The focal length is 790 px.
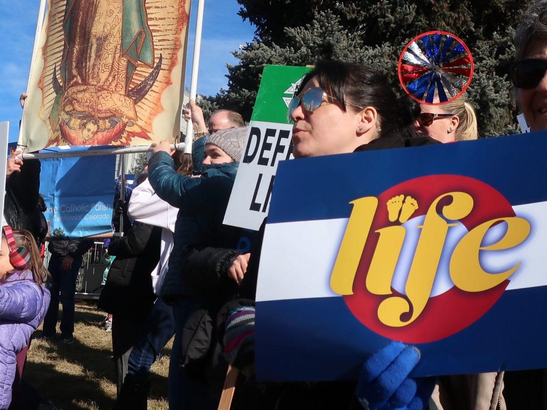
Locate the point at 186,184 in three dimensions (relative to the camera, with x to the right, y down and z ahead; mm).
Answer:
(-431, -100, 3885)

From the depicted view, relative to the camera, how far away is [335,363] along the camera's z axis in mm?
1554

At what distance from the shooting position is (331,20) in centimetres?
1392

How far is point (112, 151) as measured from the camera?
5.30m

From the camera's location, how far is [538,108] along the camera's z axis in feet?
5.93

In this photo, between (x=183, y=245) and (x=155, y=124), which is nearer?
(x=183, y=245)

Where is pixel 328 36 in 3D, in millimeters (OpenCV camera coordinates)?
(930, -2880, 13621)

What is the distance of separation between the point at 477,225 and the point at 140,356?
4.64m

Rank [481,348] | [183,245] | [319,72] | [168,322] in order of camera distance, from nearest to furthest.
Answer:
[481,348], [319,72], [183,245], [168,322]

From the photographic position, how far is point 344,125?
2.26 metres

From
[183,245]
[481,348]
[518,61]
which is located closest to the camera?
[481,348]

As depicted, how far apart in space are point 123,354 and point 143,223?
1110 millimetres

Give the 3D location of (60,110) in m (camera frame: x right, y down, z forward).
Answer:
(-1.57, -0.70, 5.71)

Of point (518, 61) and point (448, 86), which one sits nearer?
point (518, 61)

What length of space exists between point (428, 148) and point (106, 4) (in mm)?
4591

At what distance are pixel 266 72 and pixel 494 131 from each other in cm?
946

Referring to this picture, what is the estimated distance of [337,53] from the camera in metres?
13.4

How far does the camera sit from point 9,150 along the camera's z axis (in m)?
6.37

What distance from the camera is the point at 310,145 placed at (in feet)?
7.32

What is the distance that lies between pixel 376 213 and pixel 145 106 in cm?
382

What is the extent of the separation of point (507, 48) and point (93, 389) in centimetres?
1000

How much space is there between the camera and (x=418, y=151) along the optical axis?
5.21 feet

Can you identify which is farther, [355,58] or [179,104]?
[355,58]
